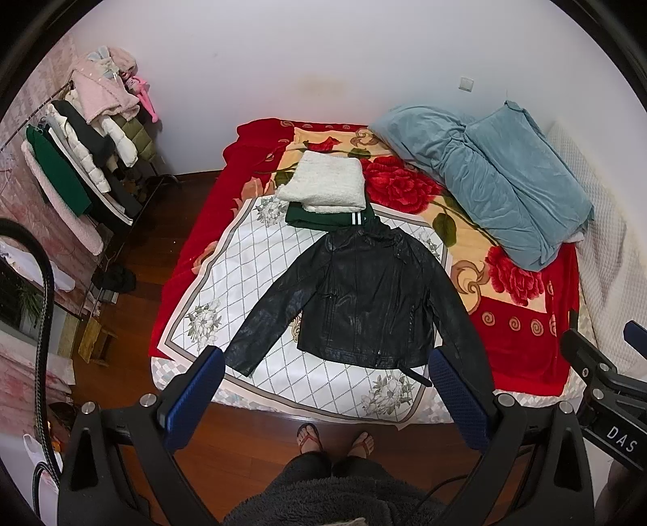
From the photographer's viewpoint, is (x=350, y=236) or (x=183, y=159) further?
(x=183, y=159)

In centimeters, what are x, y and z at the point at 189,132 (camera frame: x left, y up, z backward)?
(98.6, 102.2, -137.9)

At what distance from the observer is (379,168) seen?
1103mm

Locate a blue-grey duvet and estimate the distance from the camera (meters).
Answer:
(493, 178), 0.837 meters

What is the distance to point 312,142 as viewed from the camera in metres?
1.22

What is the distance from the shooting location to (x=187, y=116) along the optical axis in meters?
1.26

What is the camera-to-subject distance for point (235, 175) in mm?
1064

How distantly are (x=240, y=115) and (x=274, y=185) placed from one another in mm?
743

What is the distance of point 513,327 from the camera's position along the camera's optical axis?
71.0 centimetres

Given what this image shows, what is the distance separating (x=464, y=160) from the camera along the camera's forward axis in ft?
2.87

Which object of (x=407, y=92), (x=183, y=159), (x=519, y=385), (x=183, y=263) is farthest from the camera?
(x=183, y=159)

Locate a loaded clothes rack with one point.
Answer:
(81, 162)

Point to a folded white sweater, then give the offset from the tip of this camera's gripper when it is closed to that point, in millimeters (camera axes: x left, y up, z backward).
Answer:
(324, 182), offset (7, 360, -715)

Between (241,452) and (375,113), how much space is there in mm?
1912

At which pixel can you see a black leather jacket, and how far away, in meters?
(364, 300), 0.760 meters

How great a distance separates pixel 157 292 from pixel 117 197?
2.188ft

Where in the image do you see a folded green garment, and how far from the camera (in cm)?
(320, 219), 89.1 cm

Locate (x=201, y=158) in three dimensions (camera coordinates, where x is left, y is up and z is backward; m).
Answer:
(0.970, 0.899, -1.617)

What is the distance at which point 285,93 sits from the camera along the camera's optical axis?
1.16 meters

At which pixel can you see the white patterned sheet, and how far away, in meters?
(251, 283), 0.808 meters

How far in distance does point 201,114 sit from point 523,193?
6.203 ft

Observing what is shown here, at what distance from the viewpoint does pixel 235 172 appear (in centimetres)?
107.8

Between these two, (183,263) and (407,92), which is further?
(407,92)
